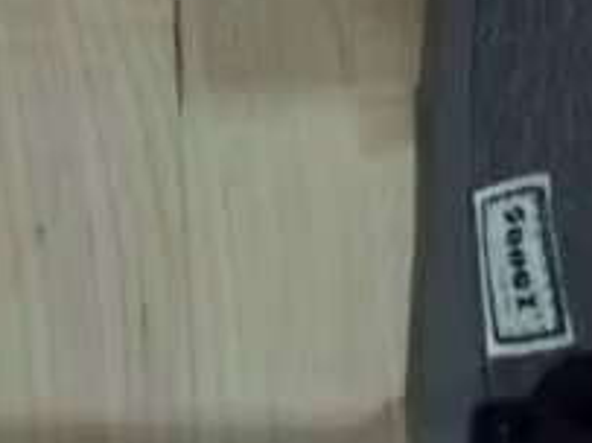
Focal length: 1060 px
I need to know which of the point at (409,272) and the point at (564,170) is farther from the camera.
point at (409,272)
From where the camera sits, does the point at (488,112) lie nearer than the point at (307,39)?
Yes
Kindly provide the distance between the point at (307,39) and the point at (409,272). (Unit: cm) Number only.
6.6
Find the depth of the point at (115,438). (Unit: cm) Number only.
24.5
